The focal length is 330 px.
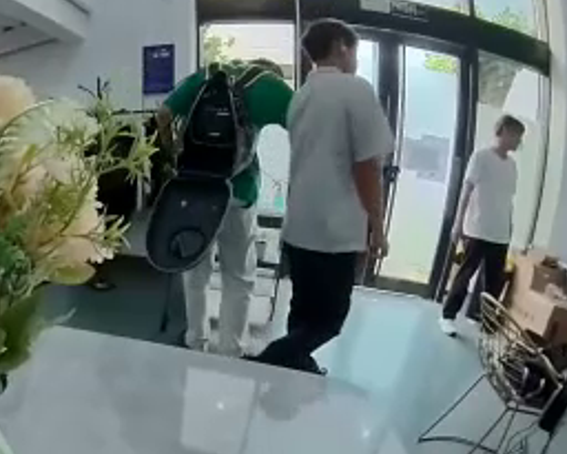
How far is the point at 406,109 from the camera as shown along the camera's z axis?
336.9cm

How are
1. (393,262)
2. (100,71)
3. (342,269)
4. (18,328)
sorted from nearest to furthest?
(18,328) → (342,269) → (100,71) → (393,262)

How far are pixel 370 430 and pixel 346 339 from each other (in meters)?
2.085

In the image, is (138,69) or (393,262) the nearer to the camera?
(138,69)

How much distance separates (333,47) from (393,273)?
2.652m

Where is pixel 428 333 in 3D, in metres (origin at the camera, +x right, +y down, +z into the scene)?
(1.206, 0.780, 2.814)

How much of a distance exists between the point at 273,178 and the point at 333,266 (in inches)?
83.58

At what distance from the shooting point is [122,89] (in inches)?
113.44

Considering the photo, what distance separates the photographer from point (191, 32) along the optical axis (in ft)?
9.461

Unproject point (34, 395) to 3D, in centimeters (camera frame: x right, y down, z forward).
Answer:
(-31.4, 22.0, 31.8)

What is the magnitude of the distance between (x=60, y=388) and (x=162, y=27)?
130.09 inches

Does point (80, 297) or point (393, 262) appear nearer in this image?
point (80, 297)

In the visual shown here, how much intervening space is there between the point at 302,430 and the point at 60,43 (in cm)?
380.7

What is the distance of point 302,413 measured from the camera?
435mm

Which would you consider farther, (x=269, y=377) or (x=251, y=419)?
(x=269, y=377)

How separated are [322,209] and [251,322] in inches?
53.19

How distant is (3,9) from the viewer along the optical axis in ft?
5.995

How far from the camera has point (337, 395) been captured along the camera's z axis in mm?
493

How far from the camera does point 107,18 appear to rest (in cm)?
278.0

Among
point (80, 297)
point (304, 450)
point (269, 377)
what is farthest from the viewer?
point (80, 297)

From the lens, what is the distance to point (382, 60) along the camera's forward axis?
3.288 meters

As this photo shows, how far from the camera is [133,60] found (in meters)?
2.857

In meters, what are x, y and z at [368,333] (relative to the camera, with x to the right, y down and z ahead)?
(0.664, 0.750, 2.602)
